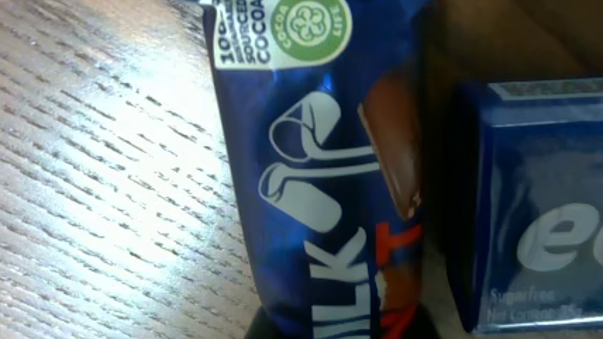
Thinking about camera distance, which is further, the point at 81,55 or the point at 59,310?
the point at 59,310

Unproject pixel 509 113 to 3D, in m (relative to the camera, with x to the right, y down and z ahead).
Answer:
(0.028, -0.008, 0.060)

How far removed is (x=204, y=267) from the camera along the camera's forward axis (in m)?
0.095

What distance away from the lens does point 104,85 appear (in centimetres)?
8.1

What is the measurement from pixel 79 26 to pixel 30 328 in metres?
0.069

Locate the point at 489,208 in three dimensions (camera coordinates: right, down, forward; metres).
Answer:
(0.027, 0.006, 0.064)

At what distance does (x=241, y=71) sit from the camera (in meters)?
0.061

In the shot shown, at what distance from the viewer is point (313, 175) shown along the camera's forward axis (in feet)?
0.207

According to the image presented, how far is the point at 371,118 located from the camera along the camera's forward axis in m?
0.061

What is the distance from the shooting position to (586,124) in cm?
5.8

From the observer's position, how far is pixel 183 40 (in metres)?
0.077

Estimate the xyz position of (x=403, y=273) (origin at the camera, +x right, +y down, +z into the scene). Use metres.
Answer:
(0.015, 0.016, 0.068)

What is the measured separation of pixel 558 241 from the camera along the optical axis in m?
0.065

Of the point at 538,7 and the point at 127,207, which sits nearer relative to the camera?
the point at 538,7

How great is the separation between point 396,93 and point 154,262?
6.2 centimetres

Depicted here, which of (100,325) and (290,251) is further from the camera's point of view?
(100,325)

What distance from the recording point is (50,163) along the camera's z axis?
0.088 meters

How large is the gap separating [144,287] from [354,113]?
63 millimetres

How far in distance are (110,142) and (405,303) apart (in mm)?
58

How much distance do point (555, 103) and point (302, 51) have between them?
1.39 inches

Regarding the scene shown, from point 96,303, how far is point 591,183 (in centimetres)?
9.7
